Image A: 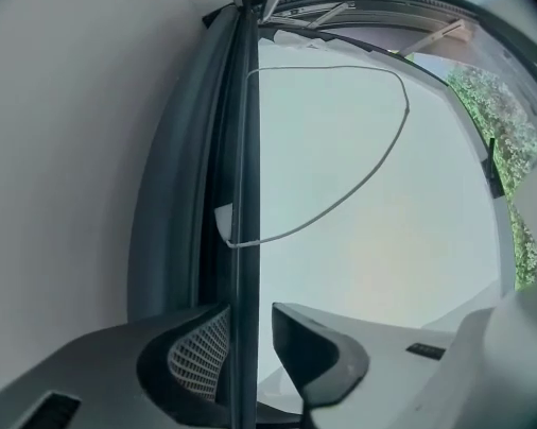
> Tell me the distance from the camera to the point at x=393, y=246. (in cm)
21.6 cm
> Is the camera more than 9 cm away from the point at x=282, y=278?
yes
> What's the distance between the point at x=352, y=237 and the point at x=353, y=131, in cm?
20.0 cm
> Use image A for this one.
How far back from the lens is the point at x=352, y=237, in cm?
21.8 cm
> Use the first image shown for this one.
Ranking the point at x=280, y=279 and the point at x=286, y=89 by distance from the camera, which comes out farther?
the point at x=286, y=89
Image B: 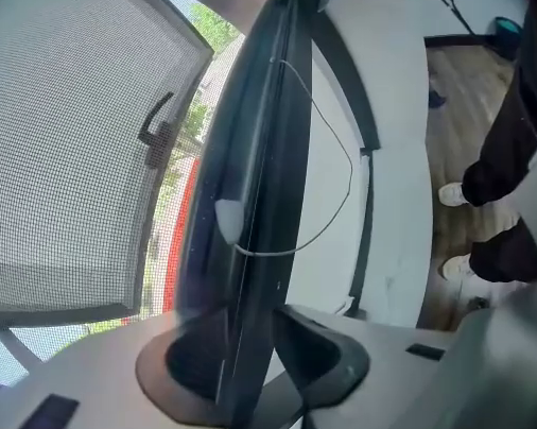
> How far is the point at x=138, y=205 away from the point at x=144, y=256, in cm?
11.5 cm
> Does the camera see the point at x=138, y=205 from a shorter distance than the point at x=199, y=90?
yes
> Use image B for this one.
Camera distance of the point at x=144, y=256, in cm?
28.5 cm
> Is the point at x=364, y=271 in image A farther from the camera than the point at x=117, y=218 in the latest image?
no
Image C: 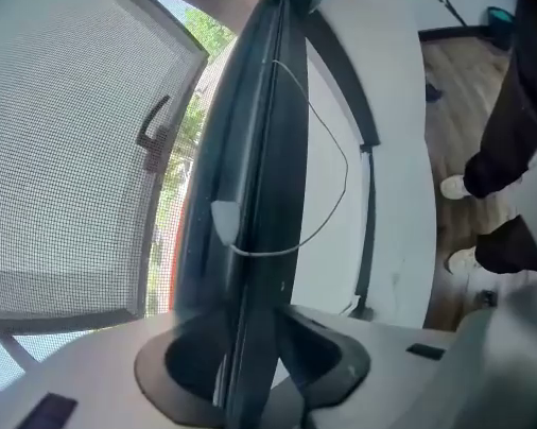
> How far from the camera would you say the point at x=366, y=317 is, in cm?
64.6 cm
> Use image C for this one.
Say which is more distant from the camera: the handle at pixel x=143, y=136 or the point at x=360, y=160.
the point at x=360, y=160
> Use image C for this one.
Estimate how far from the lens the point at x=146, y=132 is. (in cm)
28.8 cm
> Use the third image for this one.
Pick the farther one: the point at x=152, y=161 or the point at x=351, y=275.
the point at x=351, y=275
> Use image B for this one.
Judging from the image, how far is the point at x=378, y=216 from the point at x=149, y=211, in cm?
95.2 cm
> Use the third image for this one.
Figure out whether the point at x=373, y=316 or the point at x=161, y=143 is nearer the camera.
the point at x=161, y=143
